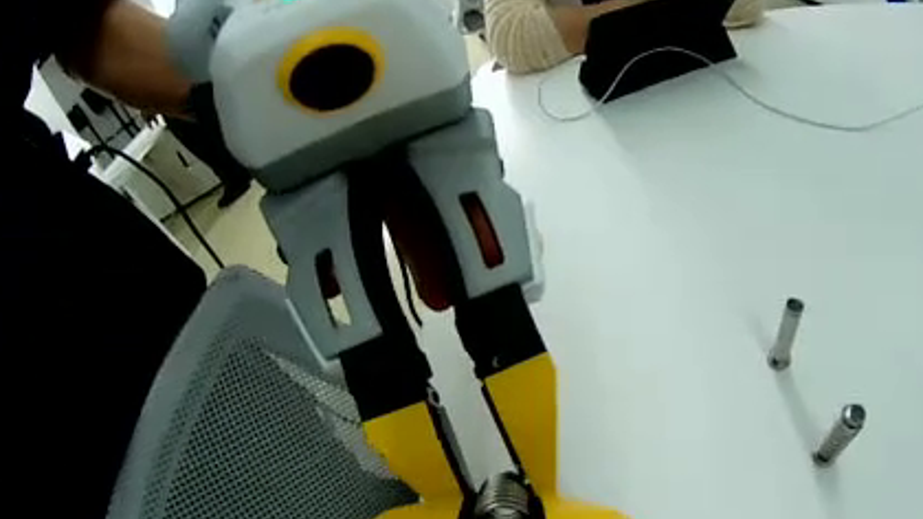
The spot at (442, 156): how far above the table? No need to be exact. 197 millimeters.
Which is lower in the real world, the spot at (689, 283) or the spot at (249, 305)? The spot at (689, 283).
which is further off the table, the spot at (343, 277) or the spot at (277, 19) The spot at (277, 19).
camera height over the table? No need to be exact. 266 millimeters.
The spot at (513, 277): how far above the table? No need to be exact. 172 millimeters.
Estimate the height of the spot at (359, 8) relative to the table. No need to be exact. 254 millimeters.
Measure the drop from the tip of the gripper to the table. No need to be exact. 137 millimeters.
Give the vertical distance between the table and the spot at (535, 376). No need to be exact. 158 millimeters.
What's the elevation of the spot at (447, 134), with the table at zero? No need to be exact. 201 millimeters.
